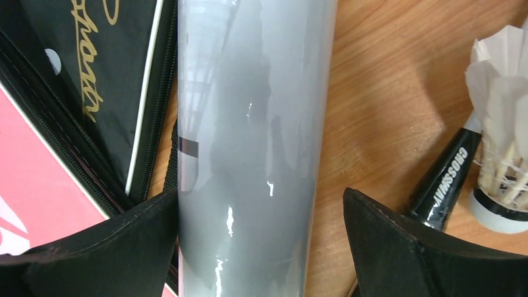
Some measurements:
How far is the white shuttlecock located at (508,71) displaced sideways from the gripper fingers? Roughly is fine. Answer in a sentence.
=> The horizontal offset in the image from the tool tip to the white shuttlecock located at (508,71) is 4 in to the right.
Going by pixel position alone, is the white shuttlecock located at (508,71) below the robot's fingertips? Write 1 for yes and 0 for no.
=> 0.
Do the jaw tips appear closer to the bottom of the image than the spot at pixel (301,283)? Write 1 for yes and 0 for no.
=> 0.
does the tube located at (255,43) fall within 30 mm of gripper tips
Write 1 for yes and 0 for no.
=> 0
